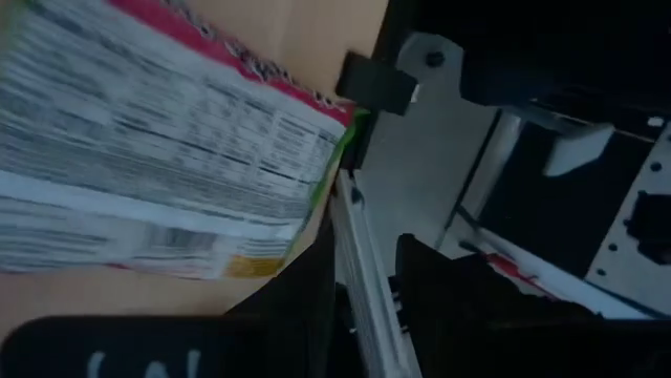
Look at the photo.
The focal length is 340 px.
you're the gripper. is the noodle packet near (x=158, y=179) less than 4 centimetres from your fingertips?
no
